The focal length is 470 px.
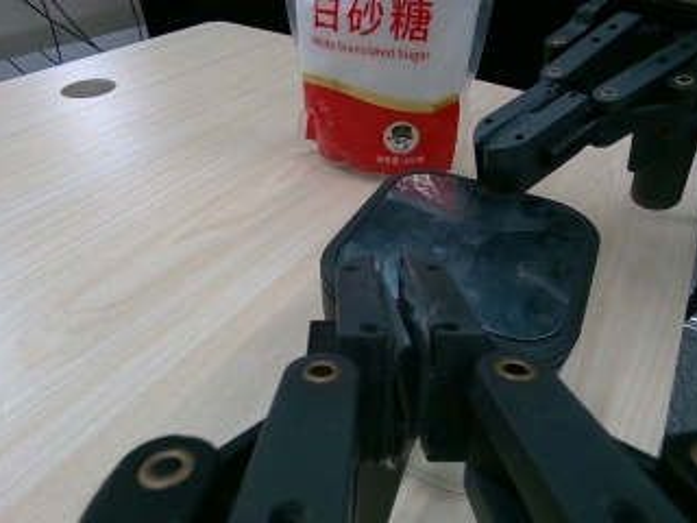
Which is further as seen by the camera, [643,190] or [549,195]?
[549,195]

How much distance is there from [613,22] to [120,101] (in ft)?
1.343

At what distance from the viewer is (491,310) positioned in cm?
11.3

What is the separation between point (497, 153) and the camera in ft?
0.532

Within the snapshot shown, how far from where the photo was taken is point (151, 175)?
341 mm

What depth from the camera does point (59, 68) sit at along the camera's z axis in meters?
0.500

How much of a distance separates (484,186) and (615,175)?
0.239 meters

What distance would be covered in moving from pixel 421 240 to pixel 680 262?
21.1cm

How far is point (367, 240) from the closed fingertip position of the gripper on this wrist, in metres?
0.046

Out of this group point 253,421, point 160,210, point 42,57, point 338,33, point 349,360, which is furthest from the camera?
point 42,57

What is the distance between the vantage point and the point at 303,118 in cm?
35.1

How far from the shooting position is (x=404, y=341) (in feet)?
0.279

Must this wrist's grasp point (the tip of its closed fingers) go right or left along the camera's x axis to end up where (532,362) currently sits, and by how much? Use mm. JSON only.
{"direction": "right", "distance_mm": 19}

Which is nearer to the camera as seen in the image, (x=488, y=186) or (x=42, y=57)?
(x=488, y=186)

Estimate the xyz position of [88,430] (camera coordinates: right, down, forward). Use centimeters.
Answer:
(-10.6, 6.9, 19.2)

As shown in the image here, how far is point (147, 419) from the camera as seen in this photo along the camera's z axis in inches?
7.73

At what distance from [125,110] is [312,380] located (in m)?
0.435

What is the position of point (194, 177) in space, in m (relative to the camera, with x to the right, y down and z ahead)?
(-0.110, -0.060, 0.338)

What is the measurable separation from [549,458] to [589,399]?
0.177 m

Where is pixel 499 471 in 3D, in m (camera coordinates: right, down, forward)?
(0.022, 0.031, 0.070)

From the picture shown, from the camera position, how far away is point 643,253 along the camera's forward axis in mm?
282

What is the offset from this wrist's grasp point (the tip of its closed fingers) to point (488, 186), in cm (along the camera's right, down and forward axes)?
(4.1, -3.5, 5.8)

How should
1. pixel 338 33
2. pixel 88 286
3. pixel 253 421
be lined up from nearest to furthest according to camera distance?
pixel 253 421 < pixel 88 286 < pixel 338 33

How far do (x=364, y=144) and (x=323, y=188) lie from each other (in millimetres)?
41

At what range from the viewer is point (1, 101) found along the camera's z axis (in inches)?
17.07

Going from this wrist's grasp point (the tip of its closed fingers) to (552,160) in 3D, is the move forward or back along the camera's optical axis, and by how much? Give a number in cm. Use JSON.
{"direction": "forward", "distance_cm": 5.3}

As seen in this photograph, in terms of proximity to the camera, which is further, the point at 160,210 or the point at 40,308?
the point at 160,210
